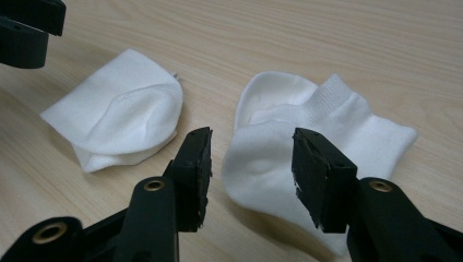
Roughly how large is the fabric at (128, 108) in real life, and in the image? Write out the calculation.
Physical span ≈ 8.1 cm
Endpoints: (76, 150), (171, 76)
Apparent span = √((171 - 76)² + (150 - 76)²) = 120 px
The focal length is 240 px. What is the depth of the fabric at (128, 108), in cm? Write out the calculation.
Distance from the camera = focal length · physical span / apparent span = 240 · 8.1 / 120 = 16.2 cm
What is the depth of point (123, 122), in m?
0.15
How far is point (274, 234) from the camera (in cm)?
12.3
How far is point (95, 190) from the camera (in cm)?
14.5
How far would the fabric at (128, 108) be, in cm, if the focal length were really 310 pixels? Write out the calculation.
Distance from the camera = focal length · physical span / apparent span = 310 · 8.1 / 120 = 20.9 cm
